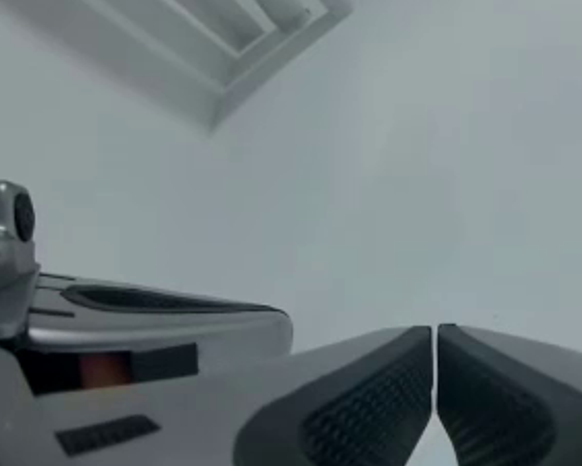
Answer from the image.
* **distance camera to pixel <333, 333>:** 76.3 cm.
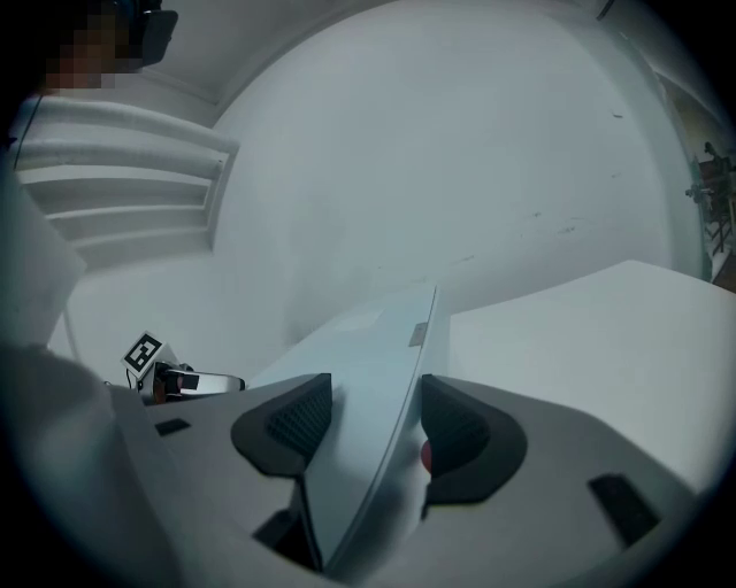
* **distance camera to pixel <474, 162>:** 38.8 cm.
